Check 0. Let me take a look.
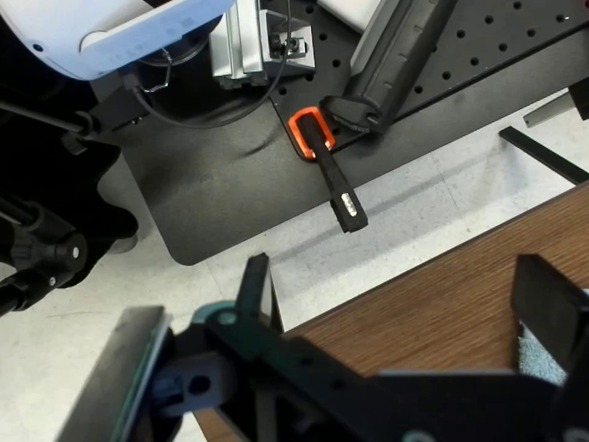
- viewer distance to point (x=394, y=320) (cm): 39
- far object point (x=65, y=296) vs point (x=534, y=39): point (x=65, y=296)
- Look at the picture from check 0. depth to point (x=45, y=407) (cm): 120
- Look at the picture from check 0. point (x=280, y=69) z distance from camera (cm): 36
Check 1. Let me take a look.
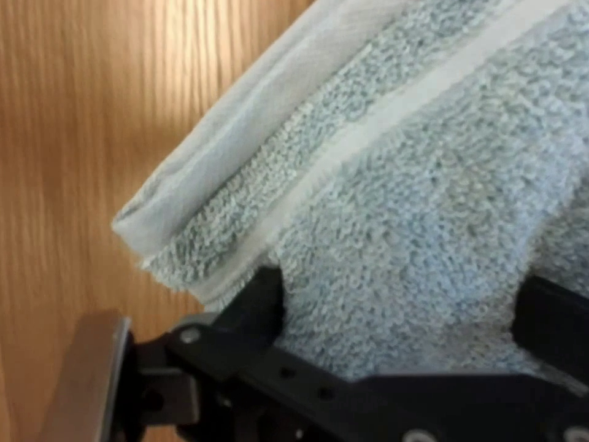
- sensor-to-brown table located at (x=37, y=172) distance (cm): 16
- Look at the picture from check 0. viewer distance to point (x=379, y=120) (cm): 34
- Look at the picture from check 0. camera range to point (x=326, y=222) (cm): 115
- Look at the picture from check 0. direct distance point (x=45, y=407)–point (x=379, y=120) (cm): 125
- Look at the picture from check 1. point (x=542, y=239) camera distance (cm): 12
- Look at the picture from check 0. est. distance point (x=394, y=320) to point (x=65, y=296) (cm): 105
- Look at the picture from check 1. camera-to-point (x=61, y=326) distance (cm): 17
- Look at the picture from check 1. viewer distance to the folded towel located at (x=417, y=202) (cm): 12
